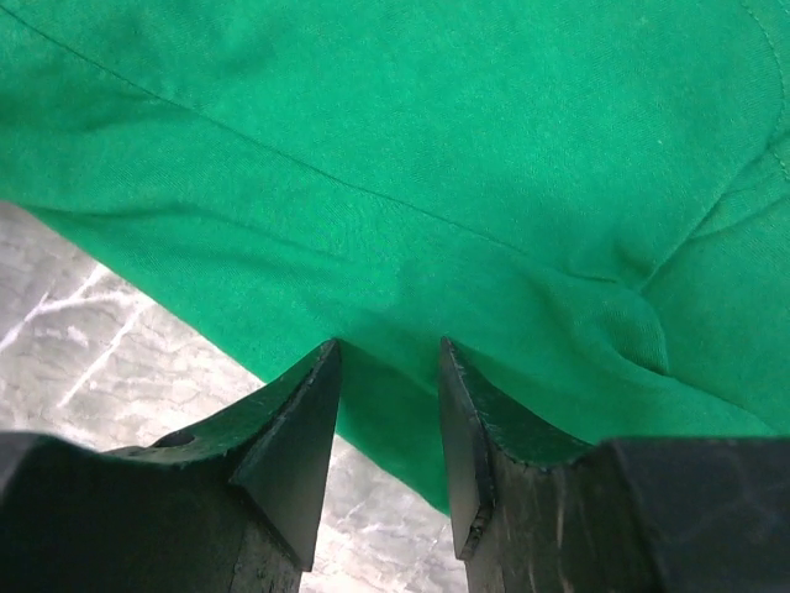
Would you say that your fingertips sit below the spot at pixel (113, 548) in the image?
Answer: no
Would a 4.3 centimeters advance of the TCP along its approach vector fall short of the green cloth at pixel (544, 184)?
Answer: no
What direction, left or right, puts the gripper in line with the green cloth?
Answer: right
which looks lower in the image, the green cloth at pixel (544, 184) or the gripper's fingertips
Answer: the gripper's fingertips
